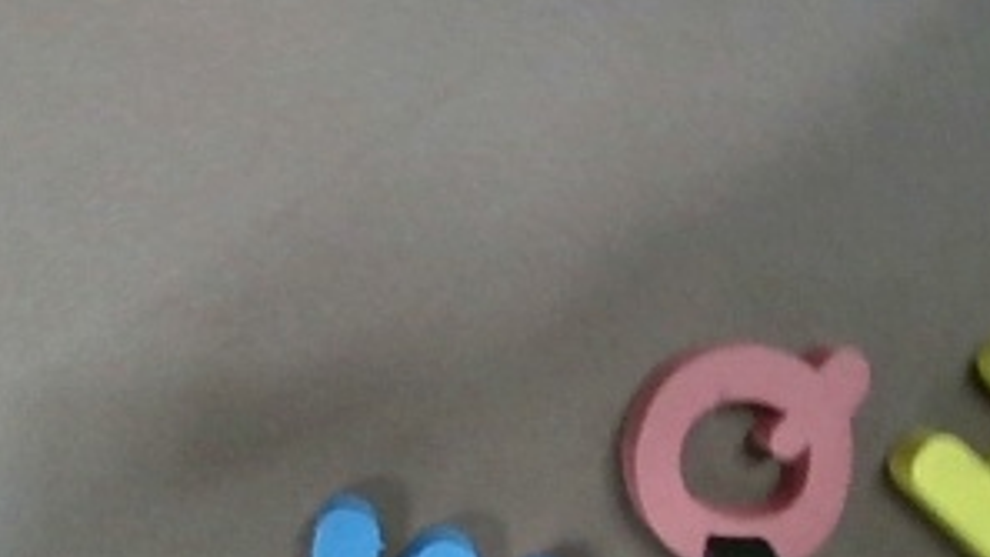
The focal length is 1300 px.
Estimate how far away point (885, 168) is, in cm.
19.5
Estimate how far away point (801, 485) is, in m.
0.187
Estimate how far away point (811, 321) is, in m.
0.193
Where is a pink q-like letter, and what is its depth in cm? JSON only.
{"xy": [805, 398], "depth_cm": 18.6}
